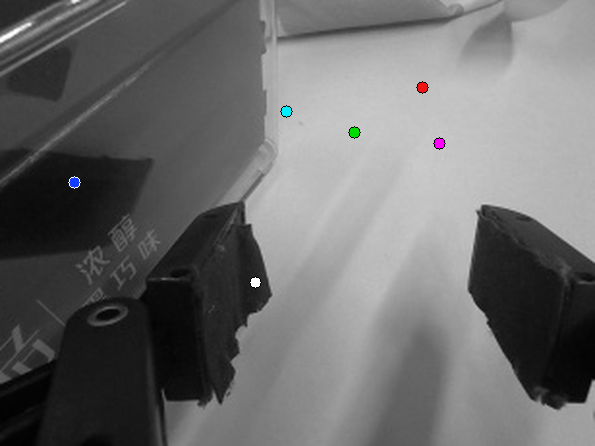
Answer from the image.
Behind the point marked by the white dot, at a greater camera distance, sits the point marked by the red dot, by 3.3 inches.
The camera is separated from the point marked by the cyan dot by 6.6 inches.
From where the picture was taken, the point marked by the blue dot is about 3.0 inches away.
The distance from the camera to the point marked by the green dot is 6.4 inches.
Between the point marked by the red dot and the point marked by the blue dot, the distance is 5.8 inches.
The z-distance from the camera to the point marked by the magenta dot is 6.3 inches.
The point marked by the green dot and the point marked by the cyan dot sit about 1.1 inches from each other.
